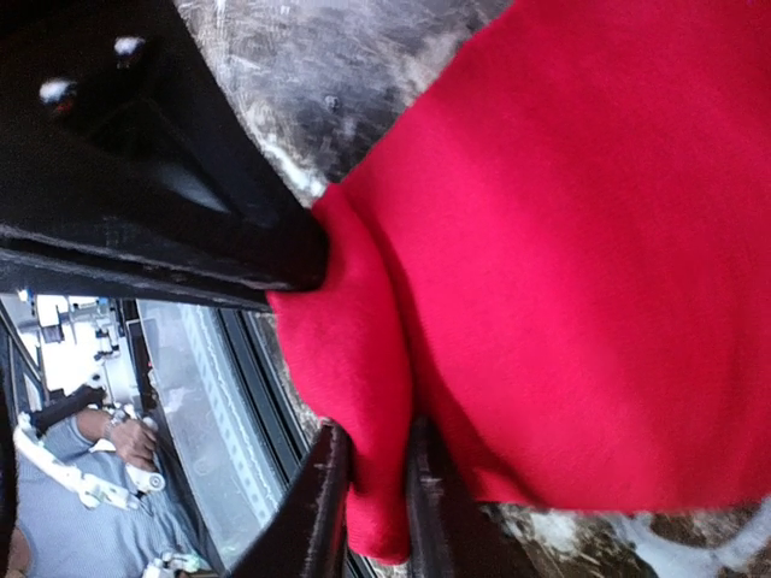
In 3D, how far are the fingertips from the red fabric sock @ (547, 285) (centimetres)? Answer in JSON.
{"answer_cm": 4.5}
